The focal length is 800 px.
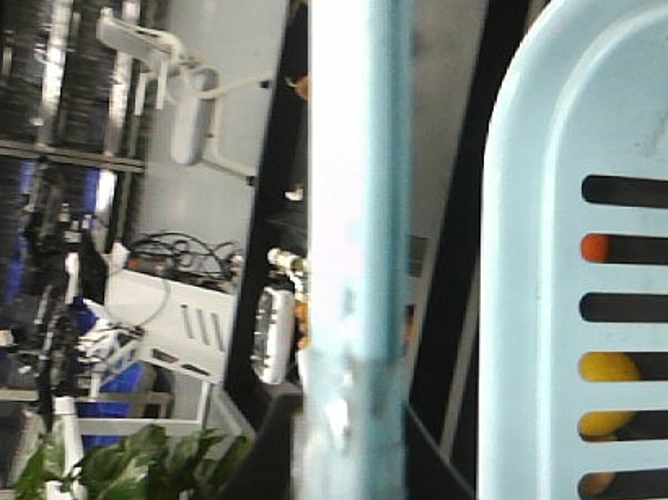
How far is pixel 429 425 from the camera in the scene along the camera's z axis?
95.3 centimetres

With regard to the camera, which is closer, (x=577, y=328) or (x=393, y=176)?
(x=393, y=176)

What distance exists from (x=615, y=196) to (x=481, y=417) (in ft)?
0.25

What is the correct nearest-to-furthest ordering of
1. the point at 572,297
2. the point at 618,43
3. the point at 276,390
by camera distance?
1. the point at 618,43
2. the point at 572,297
3. the point at 276,390

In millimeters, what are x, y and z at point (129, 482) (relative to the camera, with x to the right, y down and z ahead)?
(-552, 630, 2200)

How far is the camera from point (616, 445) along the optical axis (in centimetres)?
24.2

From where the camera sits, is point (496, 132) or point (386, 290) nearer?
point (386, 290)

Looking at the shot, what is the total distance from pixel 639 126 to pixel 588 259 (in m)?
0.04

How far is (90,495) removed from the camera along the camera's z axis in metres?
2.33

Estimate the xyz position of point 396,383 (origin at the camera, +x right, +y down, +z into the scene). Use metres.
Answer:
(0.007, 0.015, 0.088)

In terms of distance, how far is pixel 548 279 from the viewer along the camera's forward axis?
23.3cm

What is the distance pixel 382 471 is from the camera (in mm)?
89

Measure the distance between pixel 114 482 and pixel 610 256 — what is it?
7.263 feet

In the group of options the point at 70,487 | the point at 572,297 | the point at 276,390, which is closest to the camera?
the point at 572,297

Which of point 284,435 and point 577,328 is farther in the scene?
point 577,328

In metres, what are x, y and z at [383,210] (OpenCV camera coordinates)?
(0.005, -0.004, 0.085)

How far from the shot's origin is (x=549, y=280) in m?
0.23

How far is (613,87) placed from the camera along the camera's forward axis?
220 mm

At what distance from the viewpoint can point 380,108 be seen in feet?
0.28

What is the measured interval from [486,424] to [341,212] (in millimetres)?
163

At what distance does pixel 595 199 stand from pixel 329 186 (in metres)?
0.17

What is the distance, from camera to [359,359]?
8.5cm
